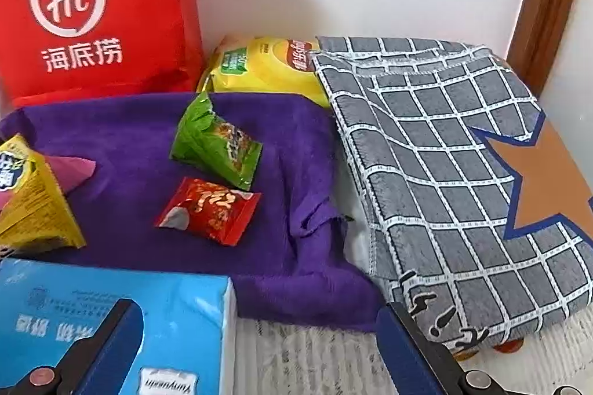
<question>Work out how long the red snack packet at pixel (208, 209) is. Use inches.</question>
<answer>~2.5 inches</answer>
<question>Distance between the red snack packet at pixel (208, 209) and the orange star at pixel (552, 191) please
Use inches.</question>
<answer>~12.3 inches</answer>
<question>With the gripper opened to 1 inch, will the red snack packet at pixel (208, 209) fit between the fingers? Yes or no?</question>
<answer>no</answer>
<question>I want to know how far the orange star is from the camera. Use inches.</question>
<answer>~9.9 inches</answer>
